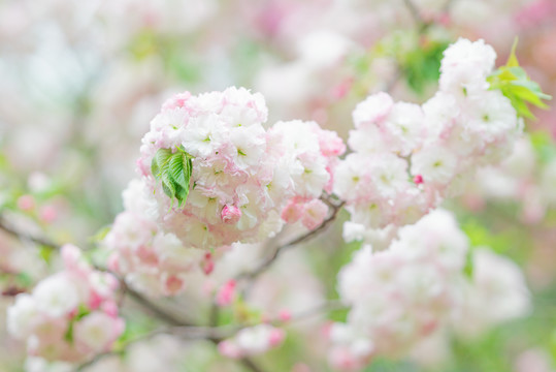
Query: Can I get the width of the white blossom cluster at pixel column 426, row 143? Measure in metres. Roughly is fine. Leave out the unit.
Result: 0.11
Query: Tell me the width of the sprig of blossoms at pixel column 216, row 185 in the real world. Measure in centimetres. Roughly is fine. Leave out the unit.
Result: 13
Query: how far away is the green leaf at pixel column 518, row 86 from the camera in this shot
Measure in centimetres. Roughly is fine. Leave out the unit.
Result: 86
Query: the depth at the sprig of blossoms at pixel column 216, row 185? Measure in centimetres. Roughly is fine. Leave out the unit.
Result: 75
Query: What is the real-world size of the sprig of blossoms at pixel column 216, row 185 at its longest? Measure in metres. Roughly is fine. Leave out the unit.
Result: 0.20
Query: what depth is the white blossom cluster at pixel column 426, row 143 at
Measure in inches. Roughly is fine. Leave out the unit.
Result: 33
